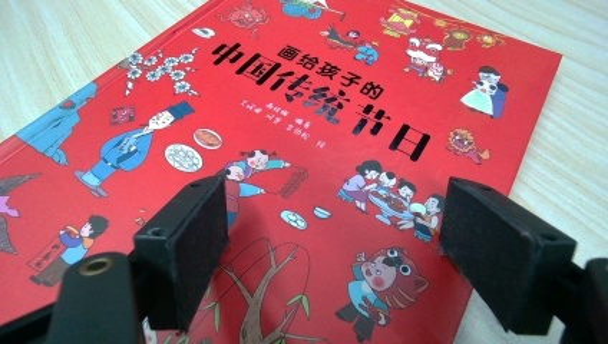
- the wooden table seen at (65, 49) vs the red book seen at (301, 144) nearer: The red book
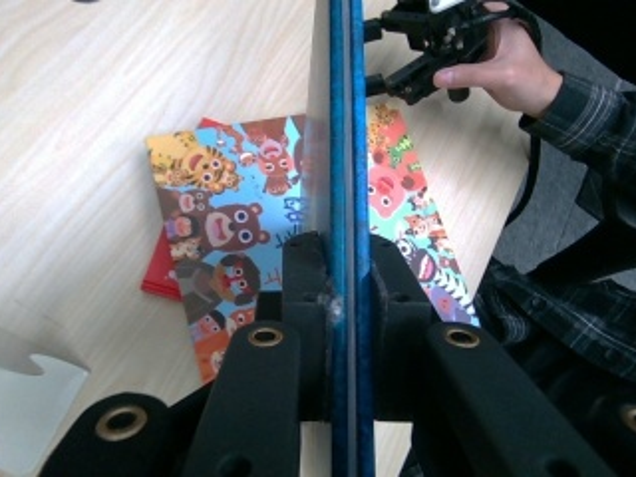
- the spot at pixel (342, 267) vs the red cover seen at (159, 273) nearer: The spot at pixel (342, 267)
